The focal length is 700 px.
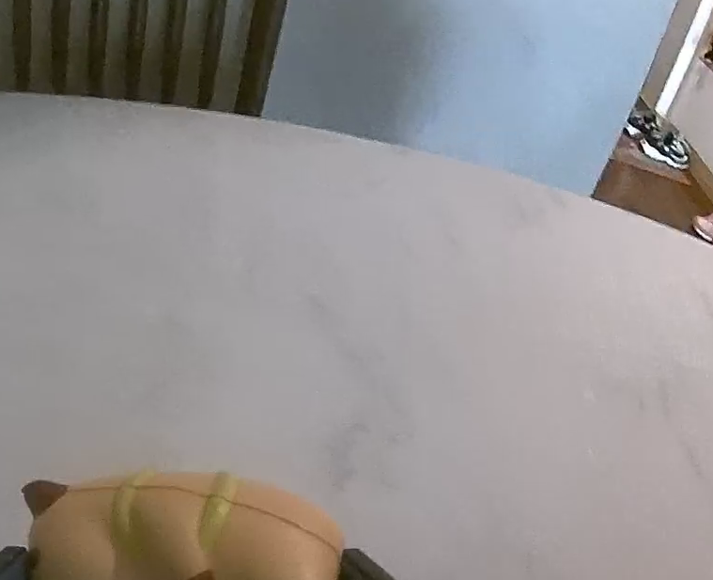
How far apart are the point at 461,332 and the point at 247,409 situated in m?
0.09

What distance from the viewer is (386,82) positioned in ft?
3.37

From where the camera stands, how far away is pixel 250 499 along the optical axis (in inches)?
4.41

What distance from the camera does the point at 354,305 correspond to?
0.26m

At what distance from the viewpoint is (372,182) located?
1.060 feet

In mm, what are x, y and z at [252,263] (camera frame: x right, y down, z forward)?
(-39, -10, 264)

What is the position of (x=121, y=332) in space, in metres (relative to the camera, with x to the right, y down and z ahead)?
(-0.078, 0.013, 0.223)

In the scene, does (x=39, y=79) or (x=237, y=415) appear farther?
(x=39, y=79)

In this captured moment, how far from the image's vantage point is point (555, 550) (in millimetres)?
207

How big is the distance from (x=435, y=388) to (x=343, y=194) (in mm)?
107

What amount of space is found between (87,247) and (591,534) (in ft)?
0.68

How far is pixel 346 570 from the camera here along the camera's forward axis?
0.364 ft

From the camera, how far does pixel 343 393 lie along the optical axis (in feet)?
0.75

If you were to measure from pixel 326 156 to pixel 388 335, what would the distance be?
110 millimetres

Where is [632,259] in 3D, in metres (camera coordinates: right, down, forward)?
(0.145, -0.019, 0.346)

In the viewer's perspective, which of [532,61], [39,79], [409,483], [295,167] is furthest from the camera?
[532,61]

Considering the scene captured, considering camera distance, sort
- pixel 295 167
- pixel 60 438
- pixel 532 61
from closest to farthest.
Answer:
pixel 60 438
pixel 295 167
pixel 532 61

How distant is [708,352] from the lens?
31.1 cm

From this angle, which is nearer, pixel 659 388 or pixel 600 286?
pixel 659 388

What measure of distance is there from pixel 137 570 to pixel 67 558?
12mm

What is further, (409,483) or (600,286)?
(600,286)

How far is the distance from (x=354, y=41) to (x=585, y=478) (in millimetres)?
858

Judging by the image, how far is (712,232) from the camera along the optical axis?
208.7 cm
